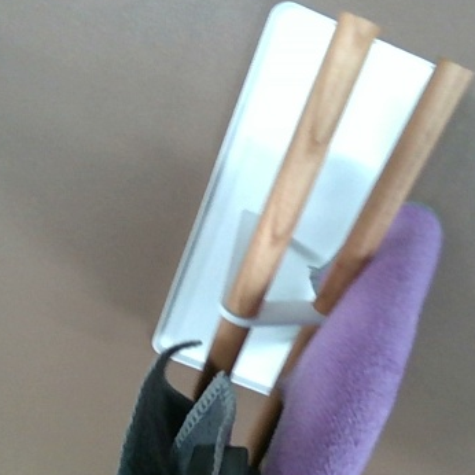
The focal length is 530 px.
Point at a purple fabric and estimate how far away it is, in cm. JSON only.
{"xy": [341, 389], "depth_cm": 18.0}
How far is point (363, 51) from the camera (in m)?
0.173
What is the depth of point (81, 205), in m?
0.344
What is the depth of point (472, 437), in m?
0.399
